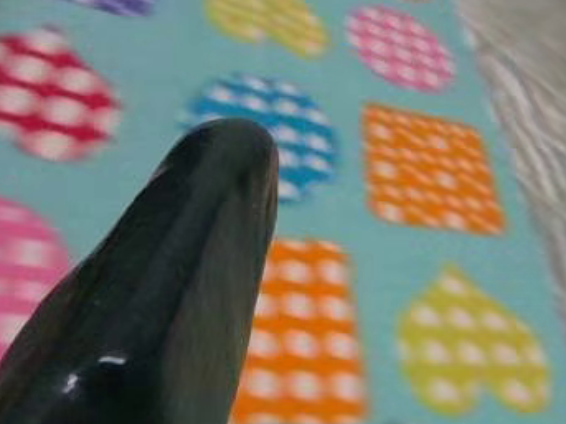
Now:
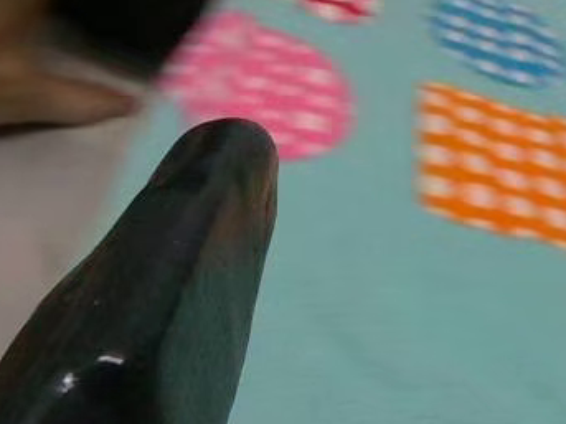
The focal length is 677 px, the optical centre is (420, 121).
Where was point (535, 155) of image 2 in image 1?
[288, 302]
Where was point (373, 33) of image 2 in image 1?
[109, 166]
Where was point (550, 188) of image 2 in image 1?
[300, 345]
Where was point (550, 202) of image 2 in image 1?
[299, 364]
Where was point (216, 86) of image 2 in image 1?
out of view
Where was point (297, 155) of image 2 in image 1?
out of view
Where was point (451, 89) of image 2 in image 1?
hidden
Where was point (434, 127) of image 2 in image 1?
hidden
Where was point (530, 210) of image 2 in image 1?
[274, 385]
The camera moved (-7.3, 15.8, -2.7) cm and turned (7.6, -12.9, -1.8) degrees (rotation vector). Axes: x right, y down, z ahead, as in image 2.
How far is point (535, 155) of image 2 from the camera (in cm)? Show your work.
Match in image 1: (288, 302)
Lens distortion: small
Corrected for the turn = (288, 302) rotated by (-7.6, 12.9, 1.8) degrees = (433, 396)
Disparity in y = 396 - 155 = 241 px
Pixels from centre = 396 - 121 = 275 px
Depth = (focal length · move down - pixels from centre · move ahead) / disparity = (677 · 15.8 - 275 · (-2.7)) / 241 = (10696.6 - (-742.5)) / 241 = 11439.1 / 241 = 47.5 cm
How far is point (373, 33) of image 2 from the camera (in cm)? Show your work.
Match in image 1: (109, 166)
Lens distortion: small
Corrected for the turn = (109, 166) rotated by (-7.6, 12.9, 1.8) degrees = (273, 244)
Disparity in y = 244 - 33 = 211 px
Pixels from centre = 244 - 121 = 123 px
Depth = (focal length · move down - pixels from centre · move ahead) / disparity = (677 · 15.8 - 123 · (-2.7)) / 211 = (10696.6 - (-332.1)) / 211 = 11028.7 / 211 = 52.3 cm
